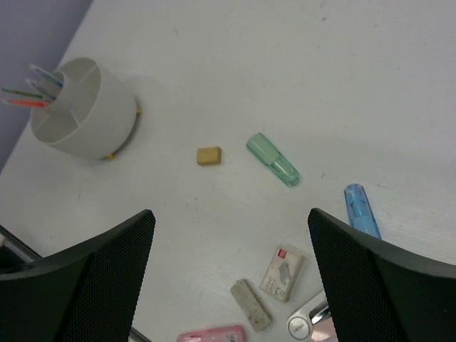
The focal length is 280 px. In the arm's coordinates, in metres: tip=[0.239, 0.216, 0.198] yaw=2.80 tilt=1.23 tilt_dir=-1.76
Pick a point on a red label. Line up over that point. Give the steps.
Red label: pixel (282, 253)
Going straight down, the gripper lands at: (300, 241)
Gap right in the image ≈ -0.017 m
Gap up in the image ≈ -0.015 m
Image right, in the arm's axes = (cos(yaw), sin(yaw)) = (cos(2.80), sin(2.80)) = (-0.942, 0.335)
Image up, in the arm's axes = (-sin(yaw), cos(yaw)) = (-0.335, -0.942)
Move = gap right * image right + gap up * image up = -0.017 * (-0.942, 0.335) + (-0.015) * (-0.335, -0.942) = (0.021, 0.008) m
Target = tip + move = (0.239, 0.216) + (0.021, 0.008) = (0.260, 0.224) m
Distance to move = sqrt(0.021^2 + 0.008^2) = 0.022 m
Already lined up (within 0.02 m)? 0.022 >= 0.02, so no
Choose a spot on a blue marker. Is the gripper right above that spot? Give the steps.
Blue marker: pixel (362, 209)
Going straight down, the gripper lands at: (300, 241)
Gap right in the image ≈ 0.068 m
Gap up in the image ≈ 0.029 m
Image right, in the arm's axes = (cos(yaw), sin(yaw)) = (cos(2.80), sin(2.80)) = (-0.942, 0.335)
Image up, in the arm's axes = (-sin(yaw), cos(yaw)) = (-0.335, -0.942)
Move = gap right * image right + gap up * image up = 0.068 * (-0.942, 0.335) + 0.029 * (-0.335, -0.942) = (-0.074, -0.005) m
Target = tip + move = (0.239, 0.216) + (-0.074, -0.005) = (0.165, 0.211) m
Distance to move = sqrt((-0.074)^2 + (-0.005)^2) = 0.074 m
Lined up (within 0.02 m)? 0.074 >= 0.02, so no
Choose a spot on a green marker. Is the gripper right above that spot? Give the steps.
Green marker: pixel (273, 159)
Going straight down, the gripper lands at: (300, 241)
Gap right in the image ≈ -0.024 m
Gap up in the image ≈ 0.098 m
Image right, in the arm's axes = (cos(yaw), sin(yaw)) = (cos(2.80), sin(2.80)) = (-0.942, 0.335)
Image up, in the arm's axes = (-sin(yaw), cos(yaw)) = (-0.335, -0.942)
Move = gap right * image right + gap up * image up = -0.024 * (-0.942, 0.335) + 0.098 * (-0.335, -0.942) = (-0.010, -0.100) m
Target = tip + move = (0.239, 0.216) + (-0.010, -0.100) = (0.229, 0.116) m
Distance to move = sqrt((-0.010)^2 + (-0.100)^2) = 0.100 m
Lined up (within 0.02 m)? 0.100 >= 0.02, so no
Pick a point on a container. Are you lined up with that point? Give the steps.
Container: pixel (100, 128)
Going straight down, the gripper lands at: (300, 241)
Gap right in the image ≈ -0.261 m
Gap up in the image ≈ 0.162 m
Image right, in the arm's axes = (cos(yaw), sin(yaw)) = (cos(2.80), sin(2.80)) = (-0.942, 0.335)
Image up, in the arm's axes = (-sin(yaw), cos(yaw)) = (-0.335, -0.942)
Move = gap right * image right + gap up * image up = -0.261 * (-0.942, 0.335) + 0.162 * (-0.335, -0.942) = (0.192, -0.240) m
Target = tip + move = (0.239, 0.216) + (0.192, -0.240) = (0.431, -0.024) m
Distance to move = sqrt(0.192^2 + (-0.240)^2) = 0.307 m
Lined up (within 0.02 m)? 0.307 >= 0.02, so no
